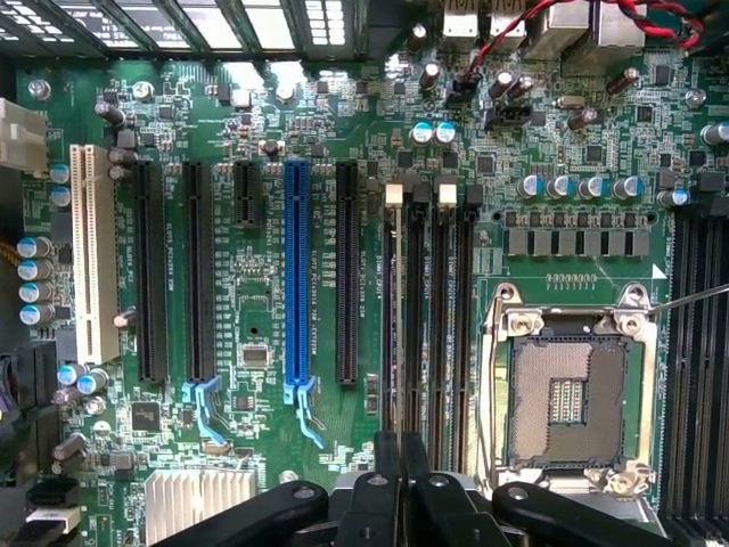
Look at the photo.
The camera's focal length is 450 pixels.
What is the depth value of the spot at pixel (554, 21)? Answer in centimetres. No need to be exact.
16 centimetres
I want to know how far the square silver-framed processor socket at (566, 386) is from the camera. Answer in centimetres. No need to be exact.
19 centimetres
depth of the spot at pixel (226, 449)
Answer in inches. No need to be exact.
8 inches
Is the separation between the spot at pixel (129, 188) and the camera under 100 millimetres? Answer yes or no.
No
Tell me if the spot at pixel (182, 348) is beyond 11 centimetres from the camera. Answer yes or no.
Yes
